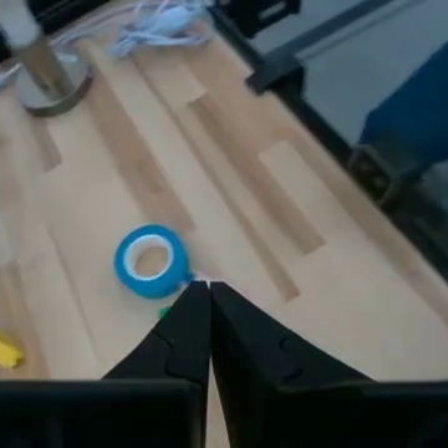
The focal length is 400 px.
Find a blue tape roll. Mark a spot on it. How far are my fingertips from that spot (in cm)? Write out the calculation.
Where the fingertips would meet: at (210, 298), depth ≈ 11.0 cm
Blue tape roll: at (152, 235), depth ≈ 35.9 cm
Forward = object depth - fingertip depth = 35.9 - 11.0 = 24.9 cm
Right of the fingertips ≈ -2.8 cm
Down from the fingertips ≈ -1.2 cm
Total distance = sqrt(forward^2 + right^2 + down^2) = sqrt(24.9^2 + (-2.8)^2 + (-1.2)^2) = 25.1 cm
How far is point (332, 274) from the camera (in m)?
0.335
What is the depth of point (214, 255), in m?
0.365
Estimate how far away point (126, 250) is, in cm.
35.8
